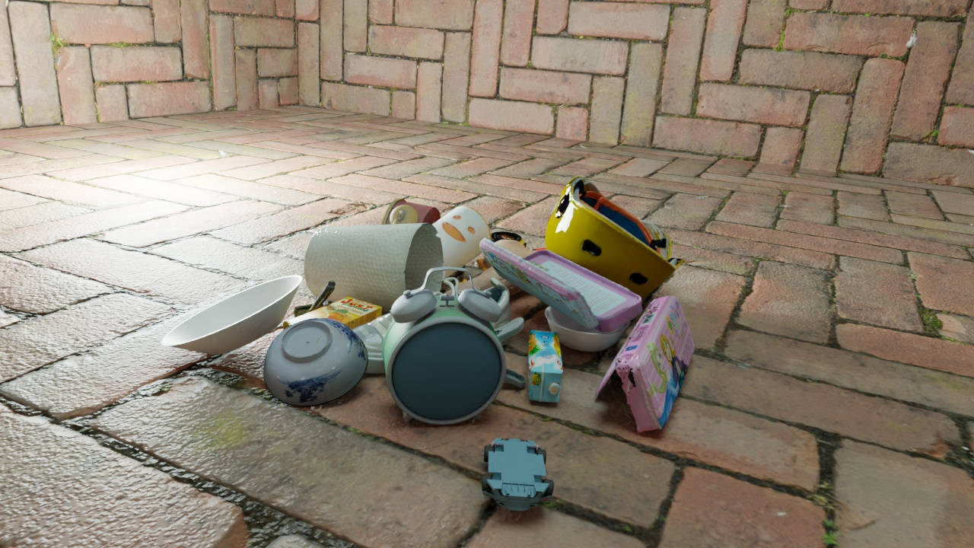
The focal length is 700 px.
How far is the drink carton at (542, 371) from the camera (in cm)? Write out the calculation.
Opposite edges: (547, 331), (543, 403)
Actual size across the view: about 8.4 cm
Apparent size = sqrt((547 - 543)^2 + (403 - 331)^2) = 72 px
Distance = focal length * actual size / apparent size = 700 * 8.4 / 72 = 81.7 cm
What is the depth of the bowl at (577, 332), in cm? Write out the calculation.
Opposite edges: (544, 313), (624, 332)
Actual size across the view: about 10.8 cm
Apparent size = sqrt((624 - 544)^2 + (332 - 313)^2) = 82 px
Distance = focal length * actual size / apparent size = 700 * 10.8 / 82 = 92.2 cm
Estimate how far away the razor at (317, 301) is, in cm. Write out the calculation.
Opposite edges: (294, 316), (336, 284)
Actual size across the view: about 6.8 cm
Apparent size = sqrt((336 - 294)^2 + (316 - 284)^2) = 53 px
Distance = focal length * actual size / apparent size = 700 * 6.8 / 53 = 89.8 cm
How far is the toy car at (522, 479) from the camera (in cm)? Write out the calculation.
Opposite edges: (518, 438), (518, 511)
Actual size across the view: about 6.4 cm
Apparent size = 511 - 438 = 73 px
Distance = focal length * actual size / apparent size = 700 * 6.4 / 73 = 61.4 cm
